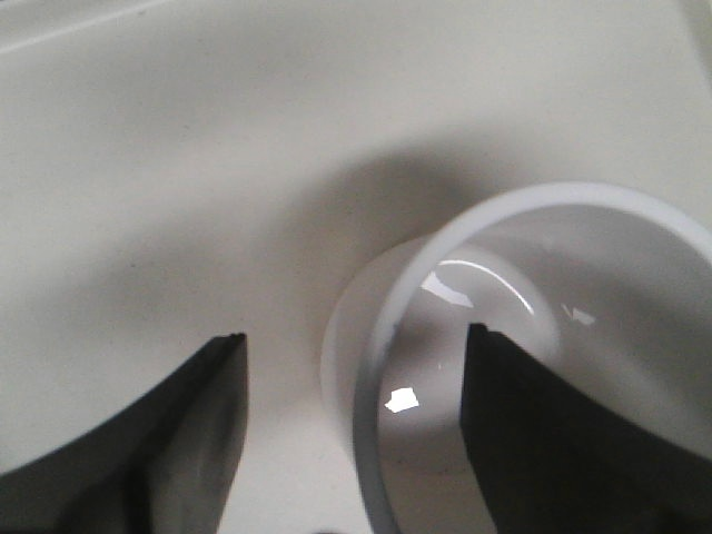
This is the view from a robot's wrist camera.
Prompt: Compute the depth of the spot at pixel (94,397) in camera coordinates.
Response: 16.7 cm

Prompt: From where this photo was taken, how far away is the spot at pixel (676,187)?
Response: 21.0 cm

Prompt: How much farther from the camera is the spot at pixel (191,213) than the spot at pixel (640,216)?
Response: 6.0 cm

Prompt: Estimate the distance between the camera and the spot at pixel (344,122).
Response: 18.7 cm

